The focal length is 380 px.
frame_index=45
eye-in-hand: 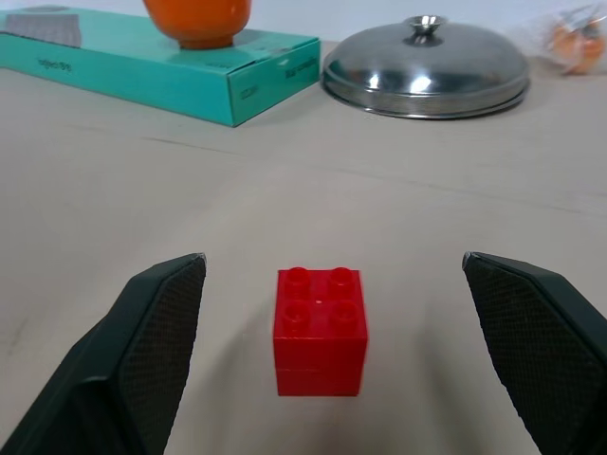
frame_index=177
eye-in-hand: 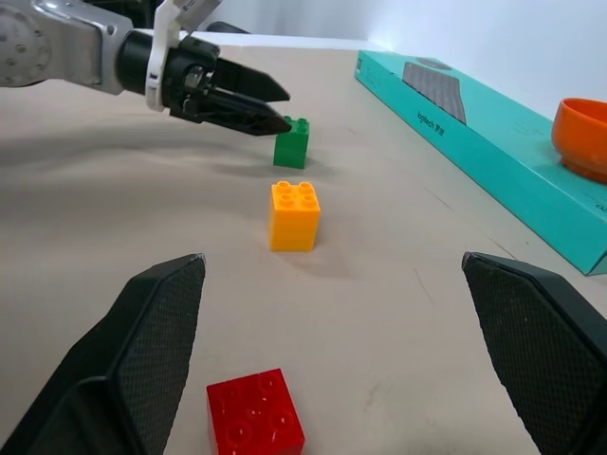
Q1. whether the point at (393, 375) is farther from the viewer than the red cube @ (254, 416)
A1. yes

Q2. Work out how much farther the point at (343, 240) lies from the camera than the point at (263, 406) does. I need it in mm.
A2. 142 millimetres

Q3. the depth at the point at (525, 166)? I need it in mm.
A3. 343 millimetres

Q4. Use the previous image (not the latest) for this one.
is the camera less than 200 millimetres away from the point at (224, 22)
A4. no

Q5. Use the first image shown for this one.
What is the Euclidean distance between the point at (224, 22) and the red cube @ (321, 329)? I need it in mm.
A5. 327 millimetres

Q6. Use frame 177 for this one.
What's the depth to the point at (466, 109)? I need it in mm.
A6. 456 millimetres

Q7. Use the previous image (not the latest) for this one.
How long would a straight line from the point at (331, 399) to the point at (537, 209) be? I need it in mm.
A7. 157 millimetres

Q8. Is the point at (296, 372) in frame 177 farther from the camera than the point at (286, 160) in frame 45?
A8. no

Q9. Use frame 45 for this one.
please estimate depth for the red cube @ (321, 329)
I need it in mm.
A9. 111 millimetres

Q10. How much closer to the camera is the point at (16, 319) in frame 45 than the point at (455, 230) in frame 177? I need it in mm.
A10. 149 millimetres

